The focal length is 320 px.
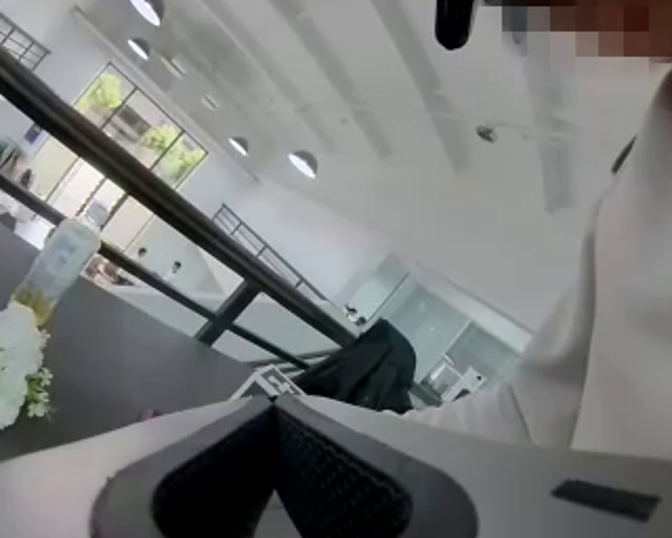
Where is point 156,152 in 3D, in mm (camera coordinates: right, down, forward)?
(-3904, -2576, 5974)

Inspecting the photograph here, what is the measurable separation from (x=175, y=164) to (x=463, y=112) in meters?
5.91

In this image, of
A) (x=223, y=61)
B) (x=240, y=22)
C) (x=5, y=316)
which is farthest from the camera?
(x=223, y=61)

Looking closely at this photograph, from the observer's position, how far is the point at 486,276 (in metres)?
3.80

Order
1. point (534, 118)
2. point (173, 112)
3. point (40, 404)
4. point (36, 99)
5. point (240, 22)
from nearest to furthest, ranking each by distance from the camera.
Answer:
1. point (40, 404)
2. point (36, 99)
3. point (534, 118)
4. point (240, 22)
5. point (173, 112)

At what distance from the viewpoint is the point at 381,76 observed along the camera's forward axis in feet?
12.17

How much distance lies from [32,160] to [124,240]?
8.717 ft

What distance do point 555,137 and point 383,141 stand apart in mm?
2795

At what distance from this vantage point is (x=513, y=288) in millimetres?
3541

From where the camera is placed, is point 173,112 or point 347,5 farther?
point 173,112

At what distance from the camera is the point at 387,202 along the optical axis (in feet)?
16.95

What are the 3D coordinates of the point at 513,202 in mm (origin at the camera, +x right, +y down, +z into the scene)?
(2364, -830, 4007)

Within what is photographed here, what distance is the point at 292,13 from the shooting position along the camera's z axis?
11.156 ft

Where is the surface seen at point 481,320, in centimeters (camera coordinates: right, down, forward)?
(226.7, 80.6, 486.4)

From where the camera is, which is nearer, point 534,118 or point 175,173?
point 534,118

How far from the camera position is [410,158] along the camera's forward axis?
492.1 cm

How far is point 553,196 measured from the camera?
3381 millimetres

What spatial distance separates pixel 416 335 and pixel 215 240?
502.0 centimetres

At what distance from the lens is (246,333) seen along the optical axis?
3.477 feet

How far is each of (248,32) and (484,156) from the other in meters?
3.93

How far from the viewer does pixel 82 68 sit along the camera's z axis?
4185 millimetres

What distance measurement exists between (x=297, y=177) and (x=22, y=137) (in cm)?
594.4

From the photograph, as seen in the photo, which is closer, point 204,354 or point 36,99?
point 36,99
